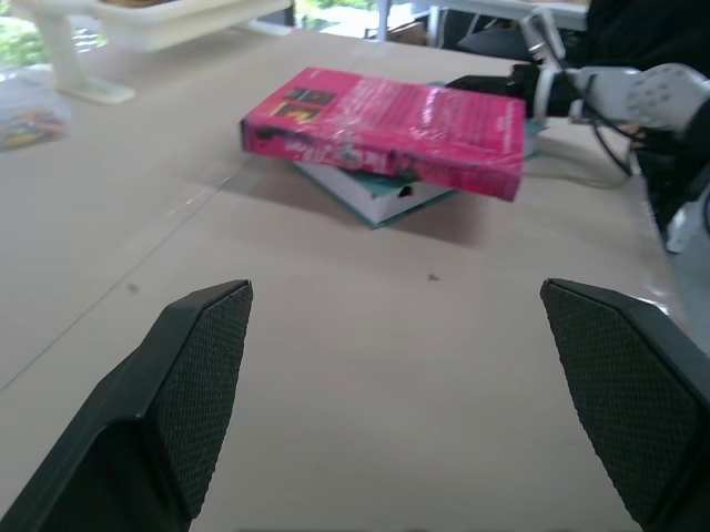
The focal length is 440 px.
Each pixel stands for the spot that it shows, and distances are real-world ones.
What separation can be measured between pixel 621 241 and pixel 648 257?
2.4cm

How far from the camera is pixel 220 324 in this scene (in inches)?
3.21

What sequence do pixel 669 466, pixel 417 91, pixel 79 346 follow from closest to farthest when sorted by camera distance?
pixel 669 466 < pixel 79 346 < pixel 417 91

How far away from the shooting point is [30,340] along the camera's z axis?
9.94 inches

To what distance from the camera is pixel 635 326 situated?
0.072 meters

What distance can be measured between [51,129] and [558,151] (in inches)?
20.82

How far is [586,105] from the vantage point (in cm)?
44.6

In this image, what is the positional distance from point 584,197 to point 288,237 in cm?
28.2

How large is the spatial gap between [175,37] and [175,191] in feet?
0.867

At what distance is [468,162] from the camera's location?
33.0 centimetres

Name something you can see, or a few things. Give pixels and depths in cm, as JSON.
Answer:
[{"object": "pink book", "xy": [388, 121], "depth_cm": 37.8}]

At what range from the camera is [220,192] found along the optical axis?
0.373 meters

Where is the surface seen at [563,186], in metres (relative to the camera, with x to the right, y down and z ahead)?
(0.202, -0.078, 0.423)

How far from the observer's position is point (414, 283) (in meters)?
0.307

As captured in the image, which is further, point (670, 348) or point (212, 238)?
point (212, 238)

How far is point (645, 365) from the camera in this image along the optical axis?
0.067 meters

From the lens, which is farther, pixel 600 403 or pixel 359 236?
pixel 359 236

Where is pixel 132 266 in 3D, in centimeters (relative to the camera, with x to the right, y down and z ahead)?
(-15.5, 0.0, 30.2)
